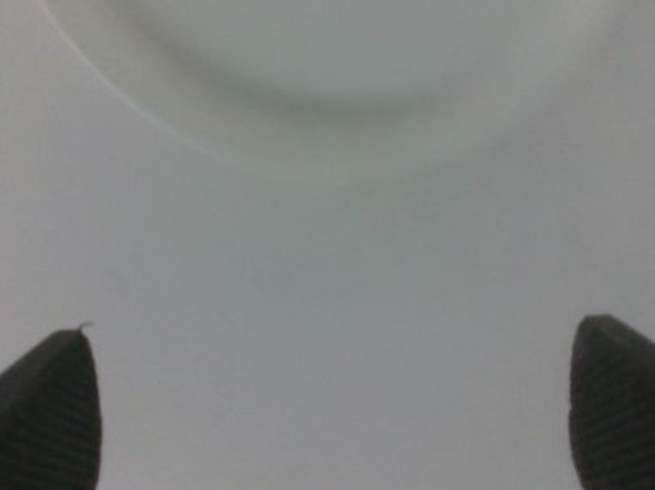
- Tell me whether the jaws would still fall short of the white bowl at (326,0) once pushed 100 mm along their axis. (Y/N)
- Y
